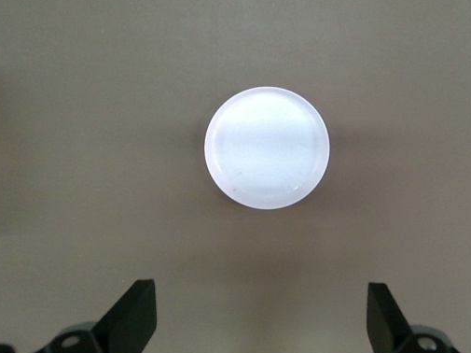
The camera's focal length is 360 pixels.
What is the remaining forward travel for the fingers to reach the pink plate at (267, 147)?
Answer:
0.390 m
